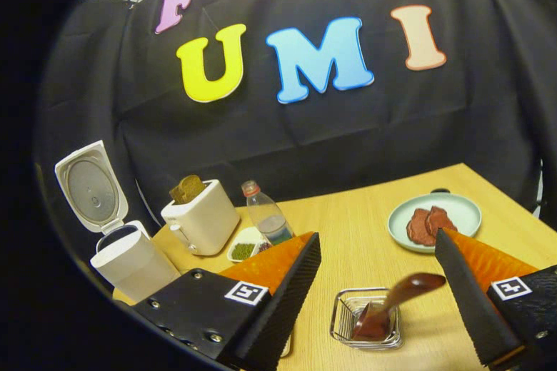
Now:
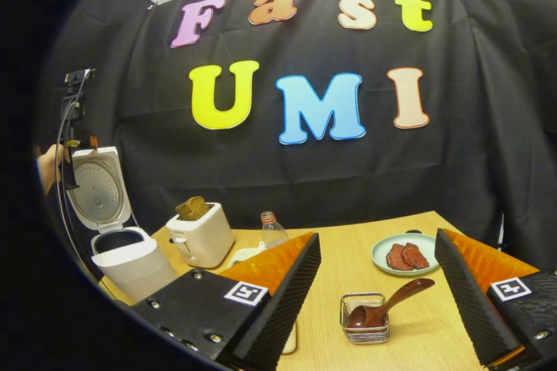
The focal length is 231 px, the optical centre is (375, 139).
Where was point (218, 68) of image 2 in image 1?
[204, 40]
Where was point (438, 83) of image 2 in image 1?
[450, 19]
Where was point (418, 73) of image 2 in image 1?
[425, 10]
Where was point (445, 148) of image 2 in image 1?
[468, 90]
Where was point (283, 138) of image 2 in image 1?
[282, 97]
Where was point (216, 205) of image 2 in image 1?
[214, 183]
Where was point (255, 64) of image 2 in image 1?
[241, 27]
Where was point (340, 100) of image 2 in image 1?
[340, 46]
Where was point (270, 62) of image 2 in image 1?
[257, 22]
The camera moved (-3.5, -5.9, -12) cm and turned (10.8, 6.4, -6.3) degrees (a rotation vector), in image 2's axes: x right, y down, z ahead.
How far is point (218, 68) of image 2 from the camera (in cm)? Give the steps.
In image 1: (204, 40)
Lens distortion: too large to triangulate
Depth by eye ≈ 75.9 cm
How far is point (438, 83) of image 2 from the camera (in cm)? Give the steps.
In image 1: (450, 19)
Lens distortion: too large to triangulate
Depth by eye ≈ 98.6 cm
